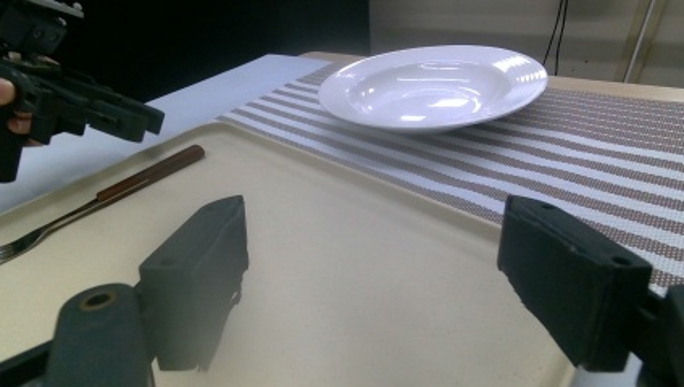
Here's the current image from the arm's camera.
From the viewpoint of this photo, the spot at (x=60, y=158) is 0.39 m away.
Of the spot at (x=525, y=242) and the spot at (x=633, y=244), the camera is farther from the spot at (x=633, y=244).
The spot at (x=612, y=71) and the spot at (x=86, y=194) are 1.50 m apart.
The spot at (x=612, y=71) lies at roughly 1.18 m from the camera.
